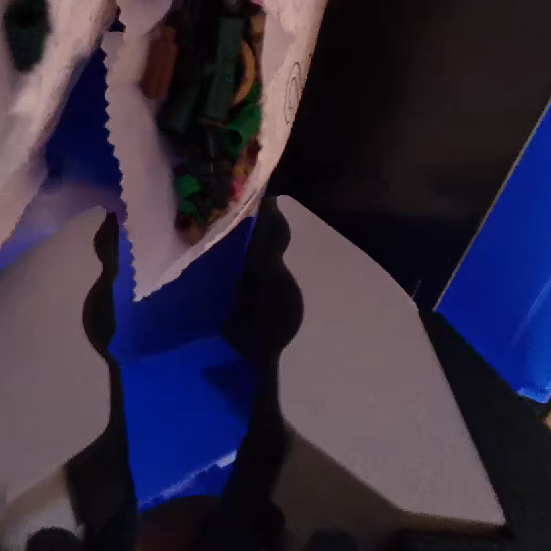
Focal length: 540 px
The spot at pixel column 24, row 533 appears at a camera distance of 6.1 cm.
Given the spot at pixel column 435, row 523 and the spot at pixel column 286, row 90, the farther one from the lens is the spot at pixel column 286, row 90.
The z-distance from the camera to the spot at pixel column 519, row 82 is 14.0 cm.
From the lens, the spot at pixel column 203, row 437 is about 18.5 cm away.
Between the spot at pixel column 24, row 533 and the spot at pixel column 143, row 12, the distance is 9.2 cm.
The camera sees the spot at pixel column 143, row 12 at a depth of 10.2 cm.
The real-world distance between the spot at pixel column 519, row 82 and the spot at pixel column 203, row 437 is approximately 14.0 cm.
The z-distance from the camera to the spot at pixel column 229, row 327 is 22.8 cm.
